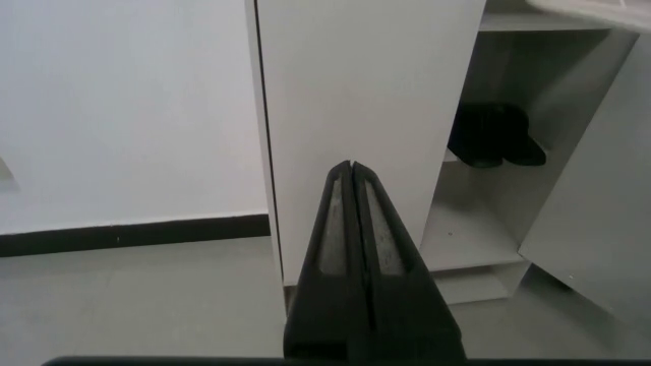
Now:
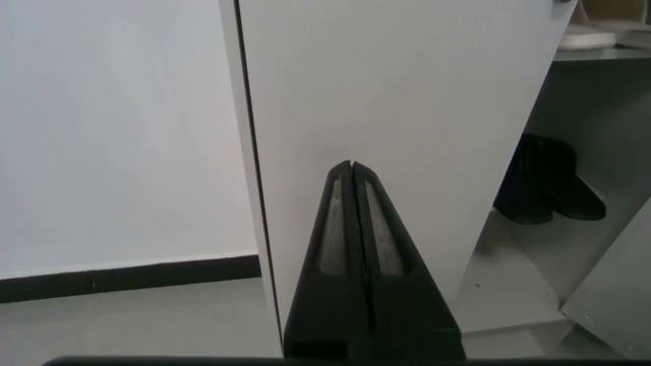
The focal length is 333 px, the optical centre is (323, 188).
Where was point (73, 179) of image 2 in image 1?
[104, 140]
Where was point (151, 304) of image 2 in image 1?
[166, 256]
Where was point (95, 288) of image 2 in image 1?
[117, 242]
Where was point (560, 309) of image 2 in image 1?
[517, 251]
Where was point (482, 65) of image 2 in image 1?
[429, 27]
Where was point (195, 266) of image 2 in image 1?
[205, 223]
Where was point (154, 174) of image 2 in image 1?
[172, 136]
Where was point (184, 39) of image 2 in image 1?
[202, 17]
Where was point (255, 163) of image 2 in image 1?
[263, 100]
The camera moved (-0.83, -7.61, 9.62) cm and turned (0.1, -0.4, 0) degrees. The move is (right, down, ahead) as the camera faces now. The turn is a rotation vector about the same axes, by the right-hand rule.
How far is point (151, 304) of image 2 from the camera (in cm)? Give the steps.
Match in image 1: (166, 256)
Lens distortion: small
Without the rotation = (166, 256) rotated by (-0.1, 0.4, 0) degrees = (169, 256)
Parallax in y = 256 - 304 = -48 px
Pixels from centre = 256 - 188 = 68 px
Depth = (focal length * move down - pixels from centre * move ahead) / parallax = (333 * (-7.61) - 68 * 9.62) / (-48) = (-2534.13 - 654.16) / (-48) = -3188.29 / (-48) = 66.4 cm
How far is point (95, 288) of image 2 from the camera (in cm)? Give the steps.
Match in image 1: (117, 242)
Lens distortion: small
Without the rotation = (117, 242) rotated by (-0.1, 0.4, 0) degrees = (120, 242)
Parallax in y = 242 - 288 = -46 px
Pixels from centre = 242 - 188 = 54 px
Depth = (focal length * move down - pixels from centre * move ahead) / parallax = (333 * (-7.61) - 54 * 9.62) / (-46) = (-2534.13 - 519.48) / (-46) = -3053.61 / (-46) = 66.4 cm
